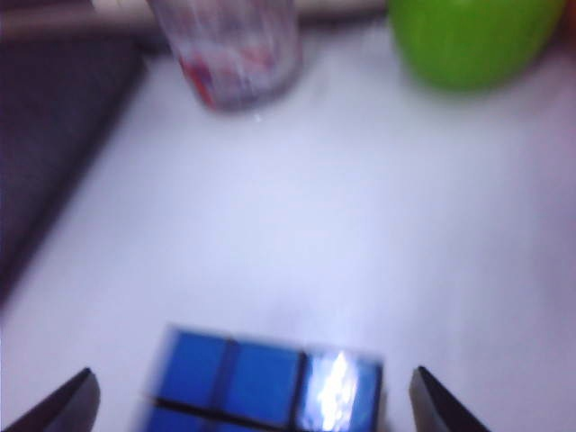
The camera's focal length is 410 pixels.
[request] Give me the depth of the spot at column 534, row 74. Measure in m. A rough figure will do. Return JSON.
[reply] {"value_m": 0.23}
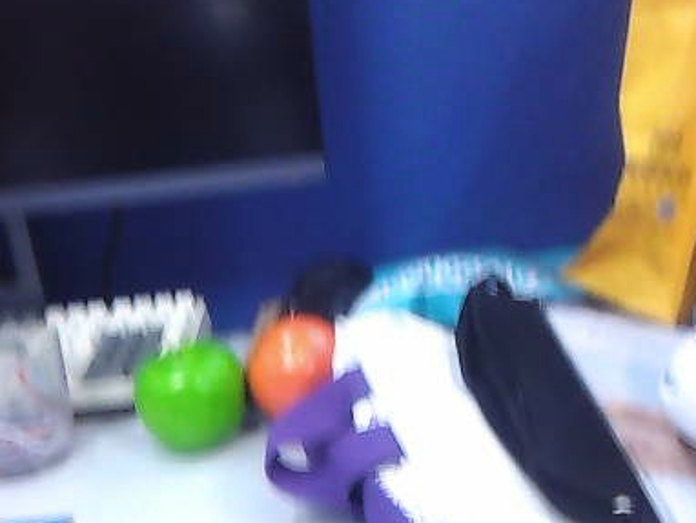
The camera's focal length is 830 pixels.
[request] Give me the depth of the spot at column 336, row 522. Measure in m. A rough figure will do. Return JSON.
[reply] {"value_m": 0.49}
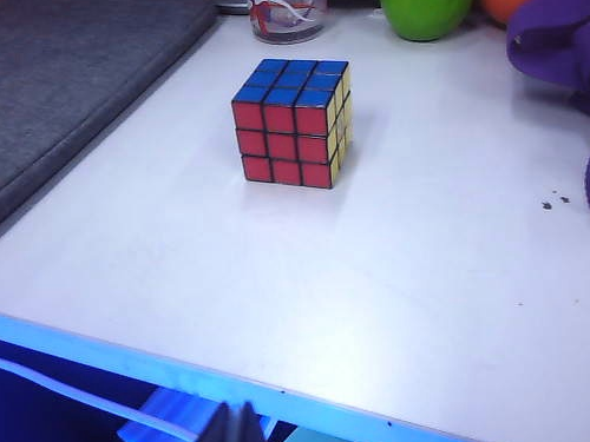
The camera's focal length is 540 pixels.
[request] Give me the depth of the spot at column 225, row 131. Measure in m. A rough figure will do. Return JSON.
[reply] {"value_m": 0.39}
